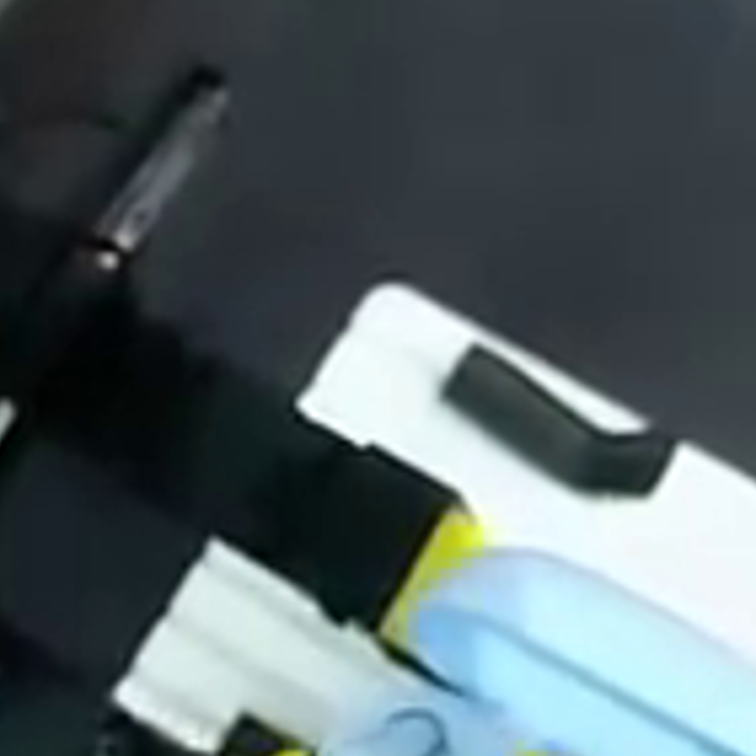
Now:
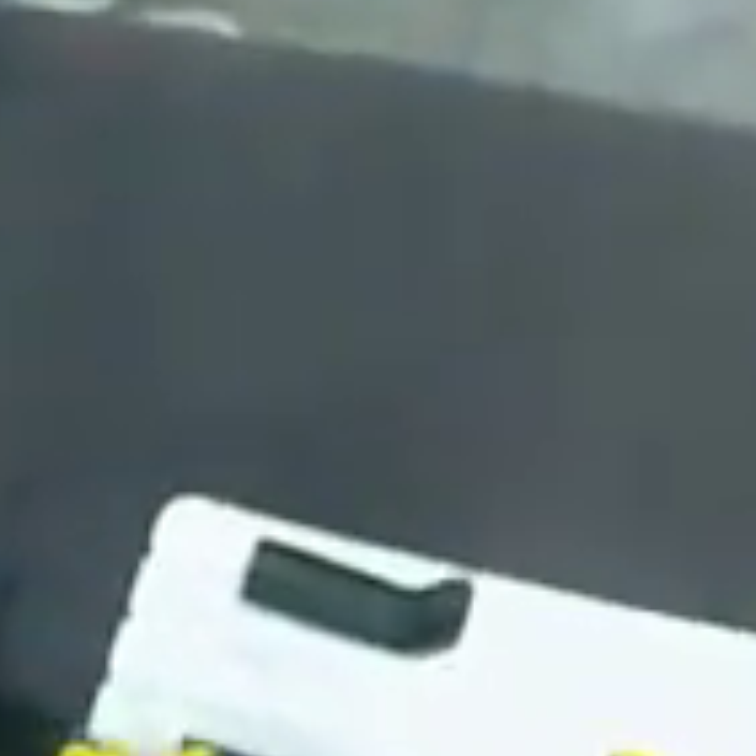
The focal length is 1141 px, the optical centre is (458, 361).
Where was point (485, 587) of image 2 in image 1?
[679, 451]
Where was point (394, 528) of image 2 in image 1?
[596, 370]
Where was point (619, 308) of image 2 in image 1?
out of view
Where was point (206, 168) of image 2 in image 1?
out of view
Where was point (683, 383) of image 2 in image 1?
out of view
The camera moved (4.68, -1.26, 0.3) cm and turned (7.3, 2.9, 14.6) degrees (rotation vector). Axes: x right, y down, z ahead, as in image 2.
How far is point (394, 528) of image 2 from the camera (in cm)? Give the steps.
Same point in image 1: (596, 370)
Lens distortion: small
With the camera's turn undone = (596, 370) rotated by (-7.3, -2.9, -14.6) degrees = (555, 486)
Disparity in x = 555 - 394 = 161 px
Pixels from centre = 555 - 458 = 97 px
Depth = (focal length × move right - pixels from centre × move ahead) / disparity = (1141 × 4.68 - 97 × 0.3) / 161 = (5339.88 - 29.1) / 161 = 5310.78 / 161 = 33.0 cm
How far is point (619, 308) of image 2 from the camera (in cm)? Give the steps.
Same point in image 1: out of view, so can't triangulate
Depth by eye ≈ 36.5 cm
